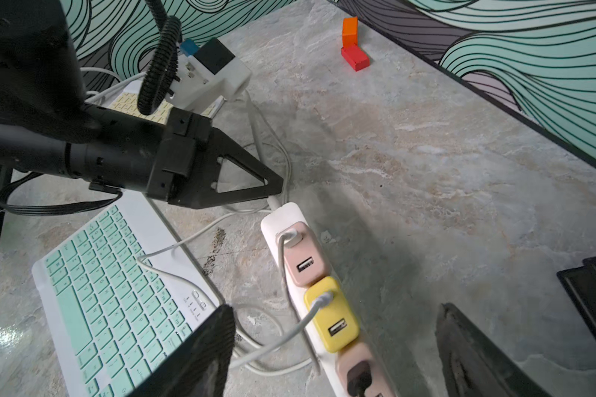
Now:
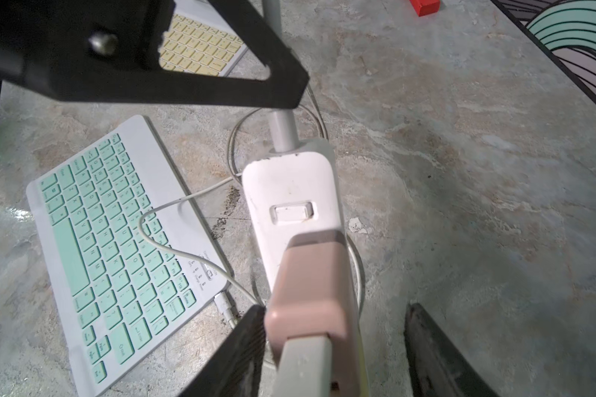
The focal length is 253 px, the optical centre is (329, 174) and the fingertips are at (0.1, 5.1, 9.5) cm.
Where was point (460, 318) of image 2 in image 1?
[424, 294]
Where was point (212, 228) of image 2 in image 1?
[203, 266]
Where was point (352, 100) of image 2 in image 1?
[312, 140]
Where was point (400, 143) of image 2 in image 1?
[354, 166]
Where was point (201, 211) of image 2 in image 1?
[192, 253]
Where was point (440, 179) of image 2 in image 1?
[390, 186]
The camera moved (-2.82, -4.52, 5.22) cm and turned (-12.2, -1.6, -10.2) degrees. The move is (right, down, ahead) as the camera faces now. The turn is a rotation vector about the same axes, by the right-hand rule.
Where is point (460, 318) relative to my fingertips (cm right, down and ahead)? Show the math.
Match in image 1: (424, 294)
Lens distortion: small
Without the rotation = (424, 294) rotated by (12.2, 1.6, 10.2) degrees = (408, 248)
Shift in y = 248 − 318 = -70 px
Pixels from centre = 248 − 174 = 74 px
Depth = (focal length × move down − pixels from centre × move ahead) ÷ shift = (253 × (-4.52) − 74 × 5.22) ÷ (-70) = (-1143.56 − 386.28) ÷ (-70) = -1529.84 ÷ (-70) = 21.9 cm
Right of the camera ≈ 11.4 cm
Down from the camera ≈ 11.7 cm
From the fingertips = (right, down, depth) − fingertips = (11.4, 11.7, 21.9) − (0.1, 5.1, 9.5) = (11.3, 6.6, 12.4) cm
Between the fingers? no
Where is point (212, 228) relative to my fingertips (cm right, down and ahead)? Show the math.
Match in image 1: (203, 266)
Lens distortion: small, but non-square pixels can throw off triangulation
Depth ≈ 27.2 cm
Right of the camera ≈ -12.6 cm
Down from the camera ≈ 5.5 cm
From the fingertips = (right, down, depth) − fingertips = (-12.6, 5.5, 27.2) − (0.1, 5.1, 9.5) = (-12.7, 0.4, 17.7) cm
Between the fingers? no
